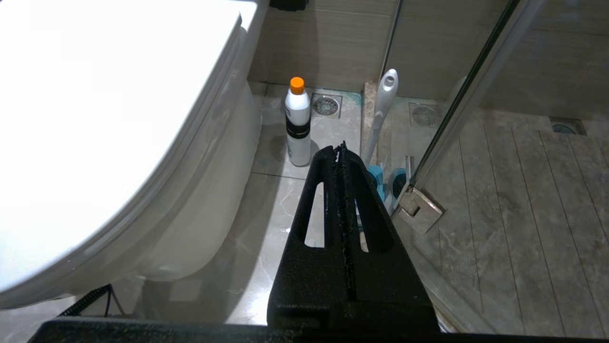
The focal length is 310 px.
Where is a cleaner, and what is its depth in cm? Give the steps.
Position in the image: (297, 123)
Edge pixels: (285, 122), (310, 121)
Apparent span = sqrt((310 - 285)^2 + (122 - 121)^2) = 25 px
Actual span ≈ 5.9 cm
Depth = focal length * actual span / apparent span = 310 * 5.9 / 25 = 73.2 cm
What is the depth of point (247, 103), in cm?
85.3
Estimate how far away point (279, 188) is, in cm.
85.3
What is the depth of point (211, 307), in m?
0.703
